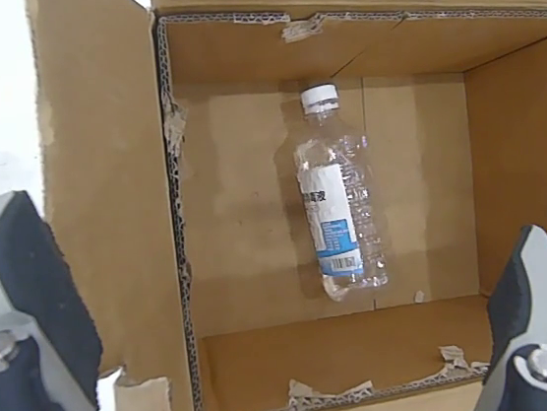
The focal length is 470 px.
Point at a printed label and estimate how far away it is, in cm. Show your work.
Position in the image: (324, 192)
Edge pixels: (317, 166), (343, 274)
Apparent span = √((343 - 317)² + (274 - 166)²) = 111 px
Real span ≈ 9.1 cm
Depth = focal length × real span / apparent span = 470 × 9.1 / 111 = 38.5 cm
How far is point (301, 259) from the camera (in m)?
0.43
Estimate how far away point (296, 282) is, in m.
0.43
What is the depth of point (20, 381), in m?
0.08
